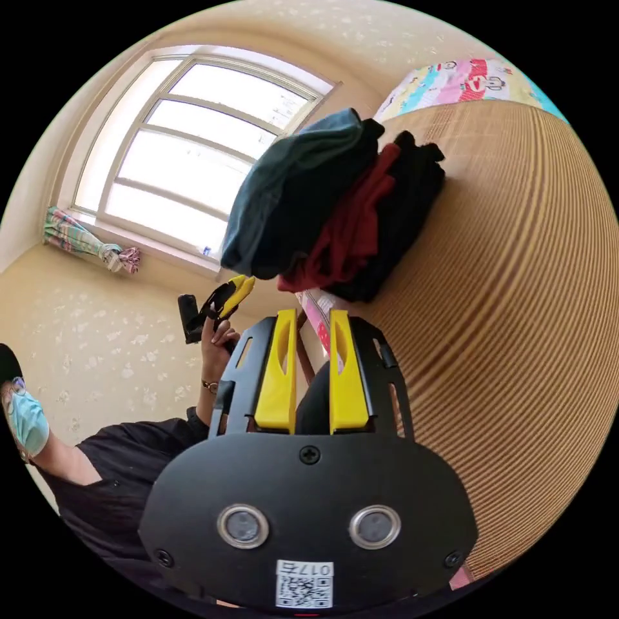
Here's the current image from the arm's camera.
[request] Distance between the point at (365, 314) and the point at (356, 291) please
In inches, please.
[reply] about 1.8 inches
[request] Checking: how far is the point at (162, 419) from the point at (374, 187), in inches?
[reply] about 42.6 inches
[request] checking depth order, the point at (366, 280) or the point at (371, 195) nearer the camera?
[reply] the point at (371, 195)
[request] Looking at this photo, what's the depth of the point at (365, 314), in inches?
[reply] about 13.2 inches
